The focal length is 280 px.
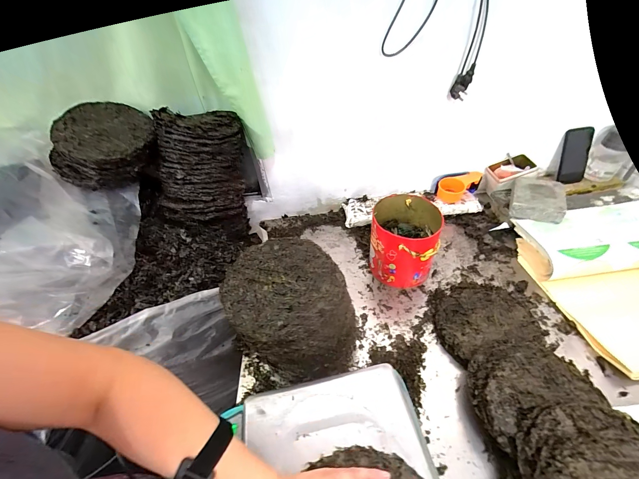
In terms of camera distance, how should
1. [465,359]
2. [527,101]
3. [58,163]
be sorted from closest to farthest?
1. [465,359]
2. [58,163]
3. [527,101]

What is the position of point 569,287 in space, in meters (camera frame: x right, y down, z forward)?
(0.606, 0.116, 0.681)

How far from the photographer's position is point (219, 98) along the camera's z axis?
71.7 cm

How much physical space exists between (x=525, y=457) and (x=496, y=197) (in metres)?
0.695

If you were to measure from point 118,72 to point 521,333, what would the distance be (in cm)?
109.9

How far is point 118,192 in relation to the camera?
692 millimetres

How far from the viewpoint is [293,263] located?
0.506 meters

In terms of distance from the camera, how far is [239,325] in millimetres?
435

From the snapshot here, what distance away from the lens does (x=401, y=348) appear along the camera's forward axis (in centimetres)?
62.6

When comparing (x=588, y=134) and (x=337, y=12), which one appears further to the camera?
(x=588, y=134)

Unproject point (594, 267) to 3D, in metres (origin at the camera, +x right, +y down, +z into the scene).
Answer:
(0.662, 0.067, 0.675)

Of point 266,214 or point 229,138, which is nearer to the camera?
point 229,138

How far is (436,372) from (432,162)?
63.3cm

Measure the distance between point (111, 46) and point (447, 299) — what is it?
98.7 centimetres

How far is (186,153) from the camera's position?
654 mm

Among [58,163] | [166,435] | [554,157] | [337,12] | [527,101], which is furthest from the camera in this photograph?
[554,157]

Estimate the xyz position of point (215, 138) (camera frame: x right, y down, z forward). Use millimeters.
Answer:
(-244, -236, 658)

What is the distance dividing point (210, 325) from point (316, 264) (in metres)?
0.299

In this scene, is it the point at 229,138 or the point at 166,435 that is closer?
the point at 166,435

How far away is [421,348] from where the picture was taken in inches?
24.49

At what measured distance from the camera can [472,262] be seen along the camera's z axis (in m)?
0.781

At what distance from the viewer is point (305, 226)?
95.5 cm

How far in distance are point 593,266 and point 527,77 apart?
0.536 meters
